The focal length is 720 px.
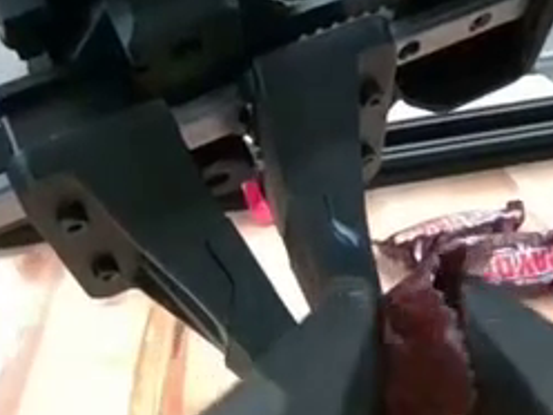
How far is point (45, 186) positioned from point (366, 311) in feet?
0.214

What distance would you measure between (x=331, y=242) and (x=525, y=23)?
0.087 metres

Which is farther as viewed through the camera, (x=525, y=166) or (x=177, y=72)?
(x=525, y=166)

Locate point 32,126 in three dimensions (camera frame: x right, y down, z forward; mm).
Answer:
(-44, -15, 137)

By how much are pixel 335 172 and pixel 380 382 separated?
54 mm

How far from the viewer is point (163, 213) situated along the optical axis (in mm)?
132

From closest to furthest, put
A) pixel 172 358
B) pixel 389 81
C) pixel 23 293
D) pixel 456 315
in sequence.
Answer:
pixel 456 315, pixel 389 81, pixel 172 358, pixel 23 293

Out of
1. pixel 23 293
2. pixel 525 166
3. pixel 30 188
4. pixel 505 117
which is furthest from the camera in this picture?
pixel 505 117

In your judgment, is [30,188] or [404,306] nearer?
[404,306]

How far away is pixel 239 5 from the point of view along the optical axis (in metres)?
0.145

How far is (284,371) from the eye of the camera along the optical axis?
74mm

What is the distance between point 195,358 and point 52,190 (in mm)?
248

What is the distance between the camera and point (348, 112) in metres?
0.138

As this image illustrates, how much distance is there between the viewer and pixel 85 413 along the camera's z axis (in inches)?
13.50

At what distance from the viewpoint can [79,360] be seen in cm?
38.1

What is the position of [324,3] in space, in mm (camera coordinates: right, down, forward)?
(10, -43, 152)

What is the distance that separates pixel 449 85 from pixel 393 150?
31.9 centimetres

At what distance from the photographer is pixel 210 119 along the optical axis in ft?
0.509

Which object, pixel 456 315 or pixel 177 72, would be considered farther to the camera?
pixel 177 72

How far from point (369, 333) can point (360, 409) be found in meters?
0.012

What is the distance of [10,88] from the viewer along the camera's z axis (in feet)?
0.450

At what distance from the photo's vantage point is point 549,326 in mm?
84

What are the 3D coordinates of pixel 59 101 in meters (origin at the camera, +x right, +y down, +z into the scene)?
(-0.040, -0.020, 0.139)
